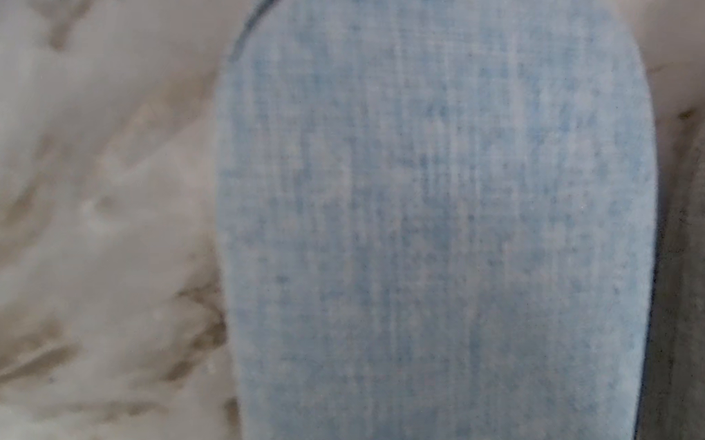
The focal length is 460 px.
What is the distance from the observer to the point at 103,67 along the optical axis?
0.08 m

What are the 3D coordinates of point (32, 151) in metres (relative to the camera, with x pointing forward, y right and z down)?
(0.079, -0.044, -0.009)

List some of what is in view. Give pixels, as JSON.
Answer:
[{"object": "blue glasses case", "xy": [434, 262]}]

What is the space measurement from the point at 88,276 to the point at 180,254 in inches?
0.57

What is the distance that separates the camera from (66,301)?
0.279ft

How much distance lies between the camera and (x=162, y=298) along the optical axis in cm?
8.5

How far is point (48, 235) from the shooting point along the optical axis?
0.270 ft

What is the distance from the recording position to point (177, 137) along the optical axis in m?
0.08

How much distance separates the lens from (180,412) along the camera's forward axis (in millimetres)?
90

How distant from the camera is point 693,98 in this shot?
0.07 metres

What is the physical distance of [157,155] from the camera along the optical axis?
0.08 m

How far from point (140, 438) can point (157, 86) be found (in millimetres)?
58

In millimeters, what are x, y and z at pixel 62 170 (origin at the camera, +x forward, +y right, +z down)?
(79, -41, -6)
